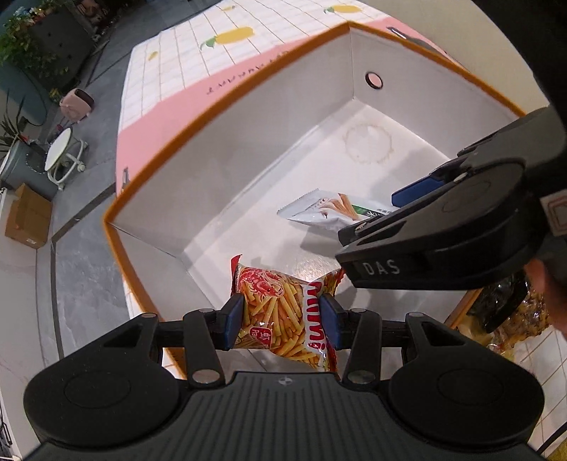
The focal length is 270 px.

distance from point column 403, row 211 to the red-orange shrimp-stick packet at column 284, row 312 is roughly 8.0 cm
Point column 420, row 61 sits 17.3 cm from the camera.
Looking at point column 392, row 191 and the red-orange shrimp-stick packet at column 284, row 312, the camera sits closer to the red-orange shrimp-stick packet at column 284, row 312.
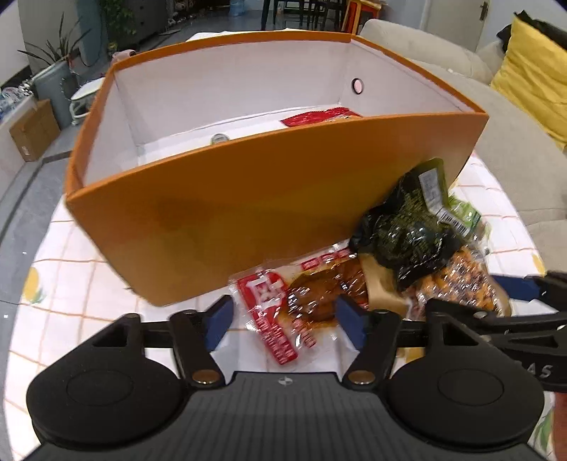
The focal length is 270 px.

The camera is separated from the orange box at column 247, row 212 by 12.9 cm.
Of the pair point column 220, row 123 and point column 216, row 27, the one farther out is point column 216, row 27.
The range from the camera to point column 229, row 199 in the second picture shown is 11.7 cm.
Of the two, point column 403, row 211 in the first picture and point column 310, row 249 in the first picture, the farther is point column 310, row 249 in the first picture.
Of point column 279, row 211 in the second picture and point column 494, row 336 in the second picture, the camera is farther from point column 279, row 211 in the second picture.
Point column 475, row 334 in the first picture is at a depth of 16.8 cm.
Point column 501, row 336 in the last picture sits 8.0 cm from the camera.
